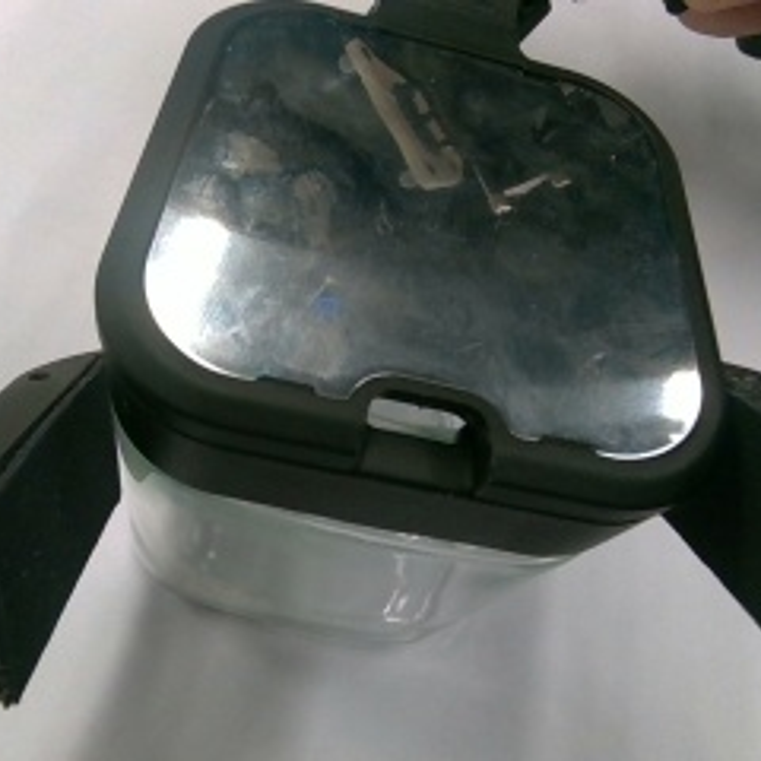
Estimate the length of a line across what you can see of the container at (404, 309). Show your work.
Actual size ~ 6.7 cm
Edges: (103, 265), (718, 419)
Size in the image = sqrt((718 - 103)**2 + (419 - 265)**2) = 634 px
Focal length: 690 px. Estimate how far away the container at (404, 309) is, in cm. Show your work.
Distance from the camera = focal length * actual size / size in the image = 690 * 6.7 / 634 = 7.3 cm
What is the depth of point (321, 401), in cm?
7.3
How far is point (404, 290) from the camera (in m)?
0.08
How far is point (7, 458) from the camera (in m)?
0.07
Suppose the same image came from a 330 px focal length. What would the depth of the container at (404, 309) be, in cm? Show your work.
Distance from the camera = focal length * actual size / size in the image = 330 * 6.7 / 634 = 3.5 cm
